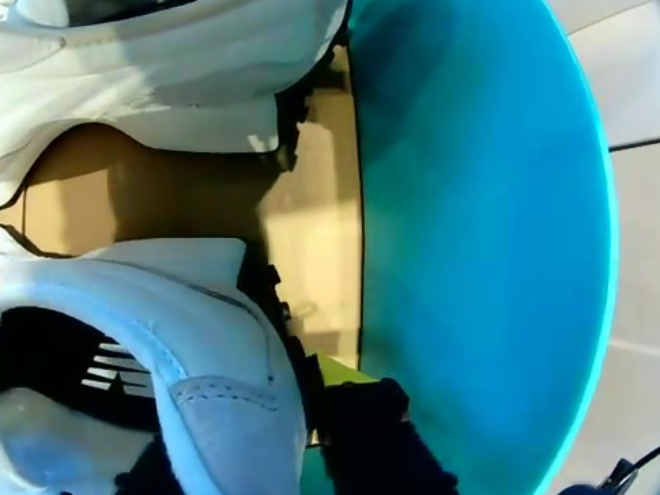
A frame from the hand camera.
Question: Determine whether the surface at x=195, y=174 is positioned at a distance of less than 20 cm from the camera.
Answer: yep

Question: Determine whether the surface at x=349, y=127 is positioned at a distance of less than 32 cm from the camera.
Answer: yep

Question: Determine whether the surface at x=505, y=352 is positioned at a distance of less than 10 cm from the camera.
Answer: yep

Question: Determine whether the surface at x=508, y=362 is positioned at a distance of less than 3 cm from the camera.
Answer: nope

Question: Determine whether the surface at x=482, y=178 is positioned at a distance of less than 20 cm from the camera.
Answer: yep

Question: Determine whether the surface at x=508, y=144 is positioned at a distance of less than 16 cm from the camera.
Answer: yep

